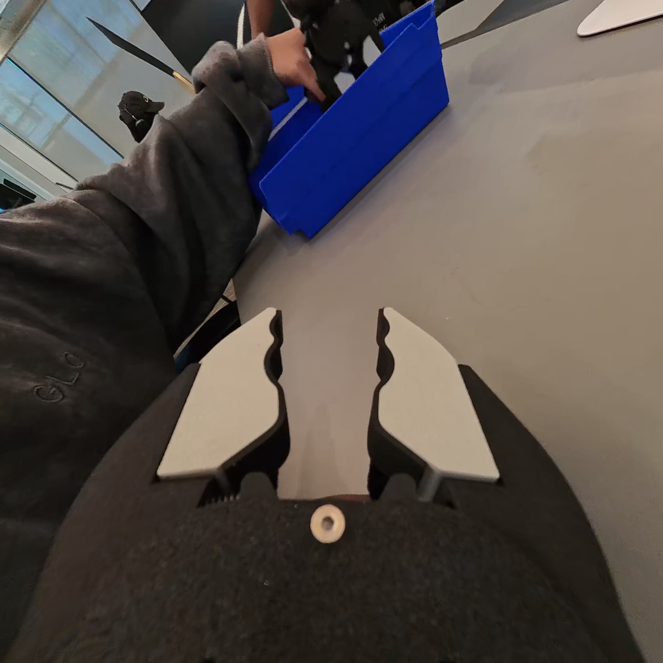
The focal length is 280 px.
The grey sleeve located at column 161, row 197 lies at roughly 378mm from the camera.
Pixel column 412, row 318 lies at roughly 219mm from the camera.
Pixel column 511, row 222 lies at roughly 212mm from the camera.
Pixel column 443, row 451 lies at roughly 65mm from the camera.
Pixel column 618, row 98 lies at roughly 215mm from the camera.
